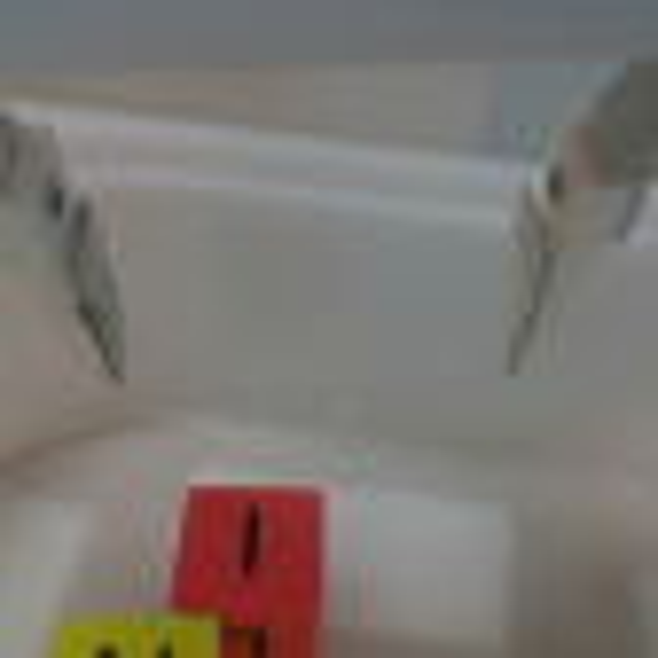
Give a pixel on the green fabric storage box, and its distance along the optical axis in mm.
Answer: I can't find the green fabric storage box in this picture.
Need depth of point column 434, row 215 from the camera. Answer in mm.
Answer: about 220 mm
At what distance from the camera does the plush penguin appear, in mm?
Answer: I can't spot any plush penguin.
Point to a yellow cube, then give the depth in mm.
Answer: column 137, row 638, 172 mm
